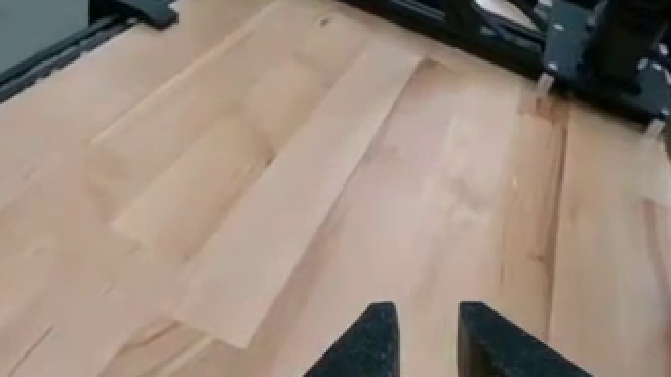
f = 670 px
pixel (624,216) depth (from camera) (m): 0.466
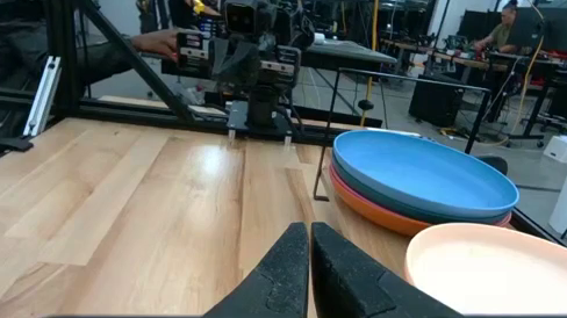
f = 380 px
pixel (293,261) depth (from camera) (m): 0.078
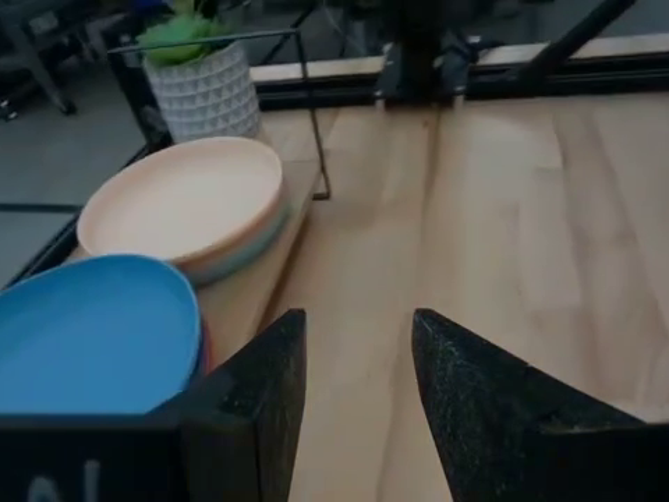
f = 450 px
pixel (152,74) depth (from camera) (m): 0.573
